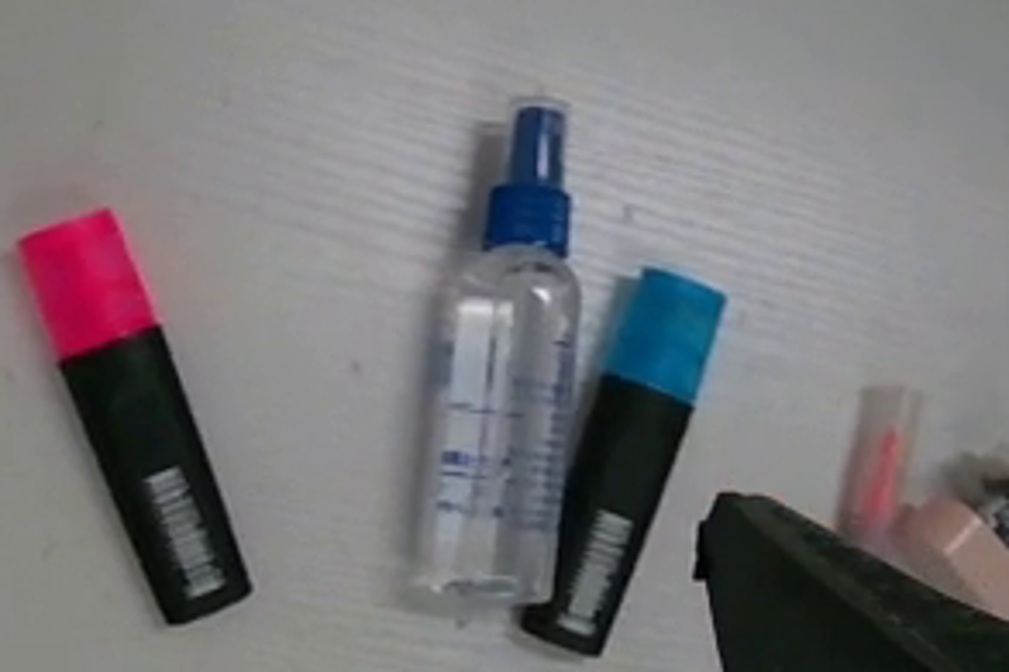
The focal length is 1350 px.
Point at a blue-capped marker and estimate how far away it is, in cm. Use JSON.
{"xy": [662, 353], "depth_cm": 36.2}
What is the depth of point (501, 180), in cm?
37.1
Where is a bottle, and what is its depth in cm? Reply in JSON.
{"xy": [501, 415], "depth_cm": 35.0}
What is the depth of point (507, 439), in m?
0.349
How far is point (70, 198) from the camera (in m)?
0.348
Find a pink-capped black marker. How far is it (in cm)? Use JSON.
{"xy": [118, 370], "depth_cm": 33.3}
